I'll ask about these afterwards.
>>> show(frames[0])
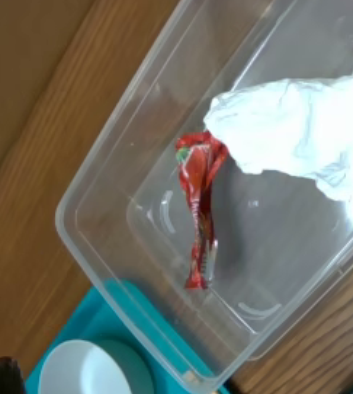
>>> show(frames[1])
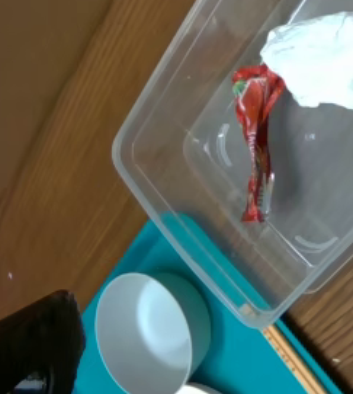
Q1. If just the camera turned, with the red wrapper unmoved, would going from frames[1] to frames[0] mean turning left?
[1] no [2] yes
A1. 1

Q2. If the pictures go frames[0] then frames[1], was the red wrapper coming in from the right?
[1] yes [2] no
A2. 2

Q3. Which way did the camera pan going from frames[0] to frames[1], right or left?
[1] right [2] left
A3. 2

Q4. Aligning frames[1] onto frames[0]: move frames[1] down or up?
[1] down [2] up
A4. 1

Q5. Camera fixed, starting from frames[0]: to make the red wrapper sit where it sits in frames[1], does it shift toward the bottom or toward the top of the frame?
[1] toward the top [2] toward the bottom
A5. 1

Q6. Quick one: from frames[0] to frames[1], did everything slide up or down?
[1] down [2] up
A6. 2

